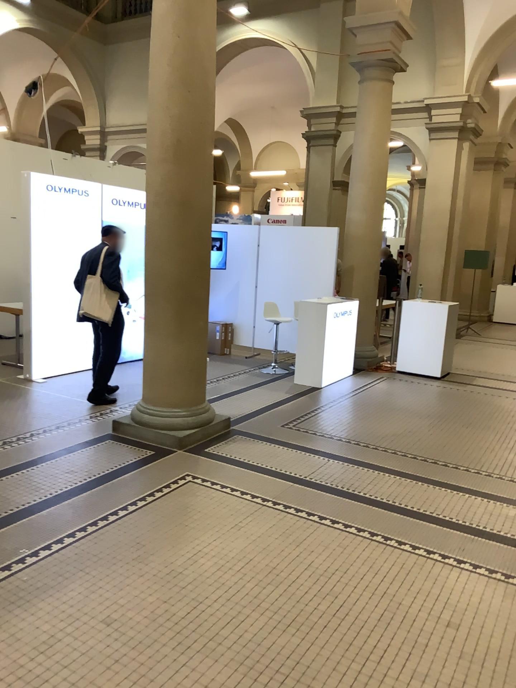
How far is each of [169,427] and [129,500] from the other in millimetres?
1066

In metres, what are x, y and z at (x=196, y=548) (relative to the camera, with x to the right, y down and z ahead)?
(-0.33, 1.09, 3.02)

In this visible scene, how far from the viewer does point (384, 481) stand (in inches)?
159

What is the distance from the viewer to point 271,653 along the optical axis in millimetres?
2273

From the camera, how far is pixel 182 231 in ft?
14.5

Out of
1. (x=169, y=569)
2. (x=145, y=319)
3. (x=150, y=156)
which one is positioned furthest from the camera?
(x=145, y=319)

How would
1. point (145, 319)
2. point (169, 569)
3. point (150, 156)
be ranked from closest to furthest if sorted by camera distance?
point (169, 569)
point (150, 156)
point (145, 319)

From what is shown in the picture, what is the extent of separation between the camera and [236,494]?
12.2ft

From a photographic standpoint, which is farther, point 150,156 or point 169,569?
point 150,156

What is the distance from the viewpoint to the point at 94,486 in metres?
3.70

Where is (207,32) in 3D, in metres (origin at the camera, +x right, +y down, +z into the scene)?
(-0.39, -2.32, 4.30)

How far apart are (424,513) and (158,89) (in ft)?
11.3

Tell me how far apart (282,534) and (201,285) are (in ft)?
6.99

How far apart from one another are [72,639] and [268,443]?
256 centimetres

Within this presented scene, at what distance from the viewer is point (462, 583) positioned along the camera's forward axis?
111 inches

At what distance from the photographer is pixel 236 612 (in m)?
2.51

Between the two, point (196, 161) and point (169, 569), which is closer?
point (169, 569)

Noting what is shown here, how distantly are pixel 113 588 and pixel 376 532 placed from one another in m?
1.50

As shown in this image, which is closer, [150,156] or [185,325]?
[150,156]

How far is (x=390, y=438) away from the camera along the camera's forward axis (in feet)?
16.3

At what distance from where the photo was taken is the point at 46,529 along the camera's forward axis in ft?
10.2

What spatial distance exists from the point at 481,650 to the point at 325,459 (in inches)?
83.3

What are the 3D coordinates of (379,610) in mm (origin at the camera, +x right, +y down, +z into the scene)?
(540, 1208, 2584)
